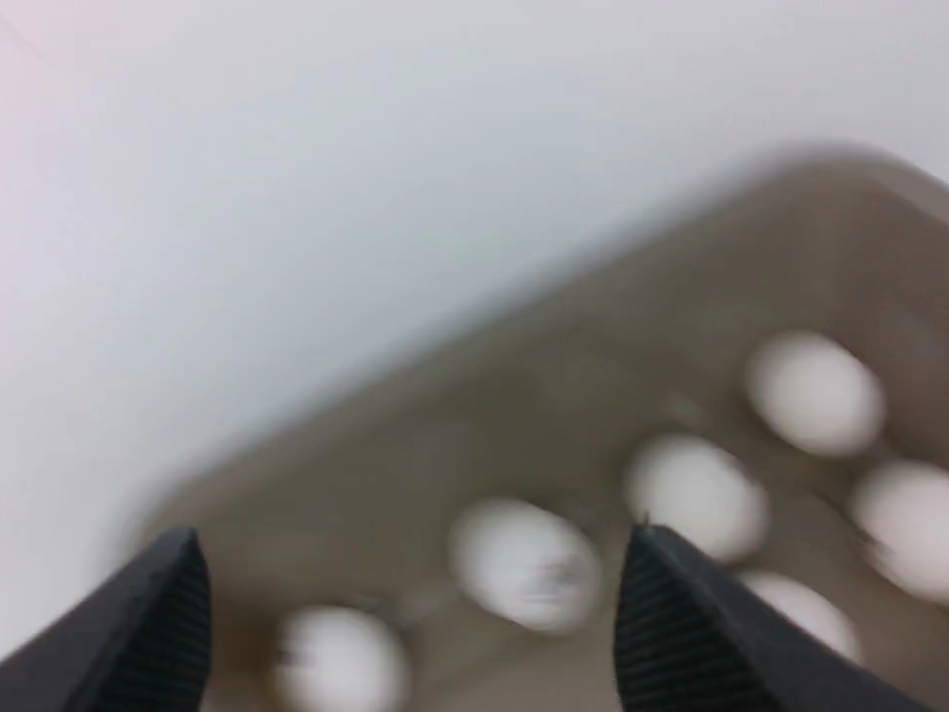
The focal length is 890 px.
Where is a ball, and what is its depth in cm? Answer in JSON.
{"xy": [814, 389], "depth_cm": 34.9}
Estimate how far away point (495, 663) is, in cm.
33.4
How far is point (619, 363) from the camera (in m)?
0.325
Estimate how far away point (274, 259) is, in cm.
25.9
